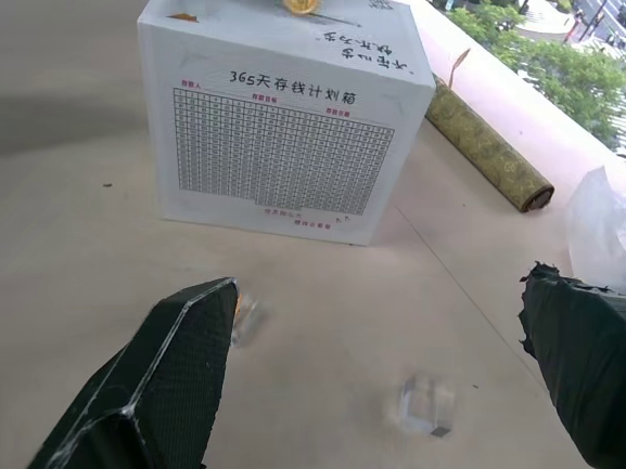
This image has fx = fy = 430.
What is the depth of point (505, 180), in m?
0.400
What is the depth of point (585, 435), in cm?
7.7
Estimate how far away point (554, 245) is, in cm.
40.0
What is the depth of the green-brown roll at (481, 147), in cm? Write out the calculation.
True span ~ 3.6 cm
Opposite edges: (469, 160), (497, 133)
Span in pixels = sqrt((497 - 469)**2 + (160 - 133)**2) = 39 px
Distance from the camera = focal length * true span / span in pixels = 430 * 3.6 / 39 = 39.7 cm
